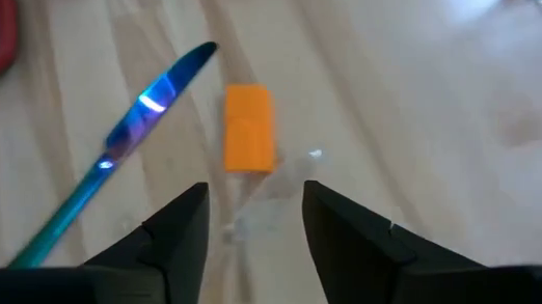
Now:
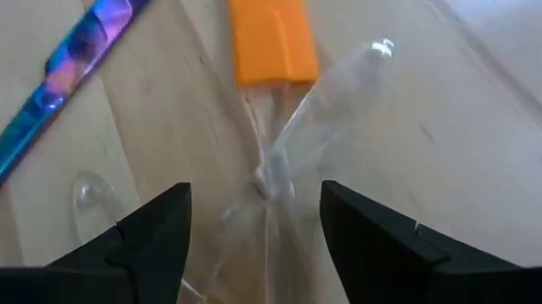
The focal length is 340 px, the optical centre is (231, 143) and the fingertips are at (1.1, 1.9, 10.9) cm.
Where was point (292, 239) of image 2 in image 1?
[246, 271]
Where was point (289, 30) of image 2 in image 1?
[258, 138]
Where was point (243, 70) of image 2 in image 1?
[228, 160]
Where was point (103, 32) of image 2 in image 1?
[143, 120]
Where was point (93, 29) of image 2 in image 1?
[137, 117]
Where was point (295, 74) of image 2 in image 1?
[259, 167]
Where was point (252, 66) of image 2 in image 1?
[234, 161]
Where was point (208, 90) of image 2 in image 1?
[206, 171]
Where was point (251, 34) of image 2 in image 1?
[236, 139]
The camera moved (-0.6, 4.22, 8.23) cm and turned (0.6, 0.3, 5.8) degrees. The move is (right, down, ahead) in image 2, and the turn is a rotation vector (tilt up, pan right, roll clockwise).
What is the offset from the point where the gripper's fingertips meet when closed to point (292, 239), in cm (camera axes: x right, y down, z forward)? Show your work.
Match in image 1: (246, 271)
Lens distortion: small
Without the rotation = (246, 271) rotated by (-0.6, -0.3, -5.8) degrees = (257, 273)
Parallax in x = 257 − 292 = -35 px
Pixels from centre = 257 − 231 = 26 px
Depth = (focal length × move right − pixels from centre × move ahead) ÷ parallax = (340 × (-0.6) − 26 × 8.23) ÷ (-35) = (-204 − 213.98) ÷ (-35) = -417.98 ÷ (-35) = 11.9 cm
Right of the camera = (x − centre x) × depth ÷ focal length = (292 − 231) × 11.9 ÷ 340 = 2.1 cm
Down from the camera = (y − centre y) × depth ÷ focal length = (239 − 143) × 11.9 ÷ 340 = 3.4 cm
Offset = (right, down, depth) − fingertips = (2.1, 3.4, 11.9) − (1.1, 1.9, 10.9) = (1.0, 1.5, 1.0) cm
Would closing now pinch that exact spot? maybe
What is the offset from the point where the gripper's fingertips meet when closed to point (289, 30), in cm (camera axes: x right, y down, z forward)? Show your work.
Match in image 1: (258, 138)
Lens distortion: small
Without the rotation = (258, 138) rotated by (-0.6, -0.3, -5.8) degrees = (256, 139)
Parallax in y = 139 − 30 = 109 px
Pixels from centre = 139 − 143 = -4 px
Depth = (focal length × move down − pixels from centre × move ahead) ÷ parallax = (340 × 4.22 − (-4) × 8.23) ÷ 109 = (1434.8 − (-32.92)) ÷ 109 = 1467.72 ÷ 109 = 13.5 cm
Right of the camera = (x − centre x) × depth ÷ focal length = (289 − 231) × 13.5 ÷ 340 = 2.3 cm
Down from the camera = (y − centre y) × depth ÷ focal length = (30 − 143) × 13.5 ÷ 340 = -4.5 cm
Offset = (right, down, depth) − fingertips = (2.3, -4.5, 13.5) − (1.1, 1.9, 10.9) = (1.2, -6.4, 2.6) cm
Would closing now pinch that exact spot? no
